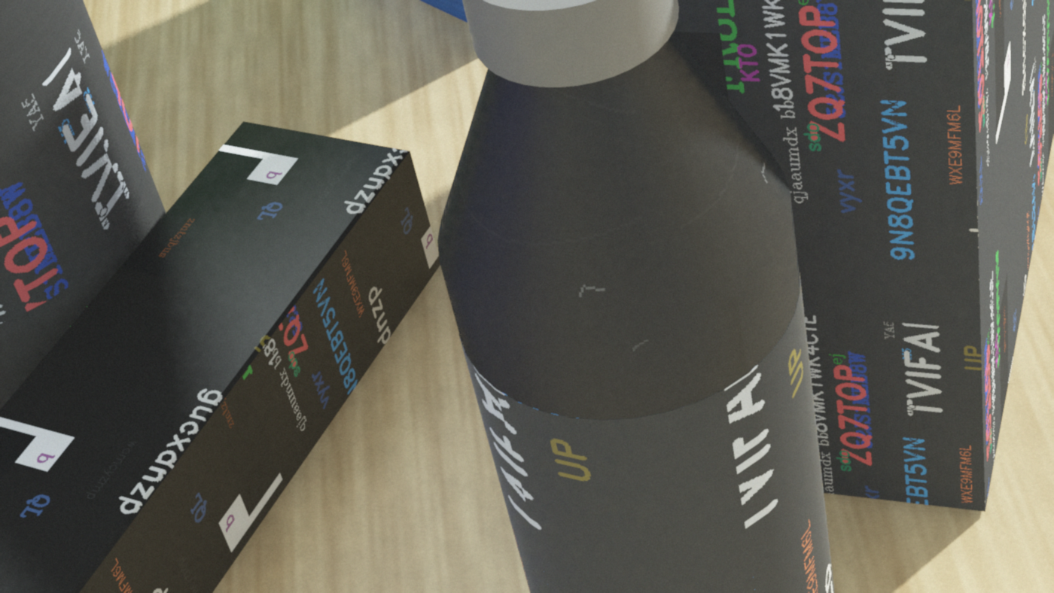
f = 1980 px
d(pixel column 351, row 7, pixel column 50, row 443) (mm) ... 208
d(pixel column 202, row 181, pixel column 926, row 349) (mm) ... 180
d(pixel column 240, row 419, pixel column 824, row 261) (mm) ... 130
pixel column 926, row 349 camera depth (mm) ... 372
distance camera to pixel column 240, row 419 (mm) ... 416
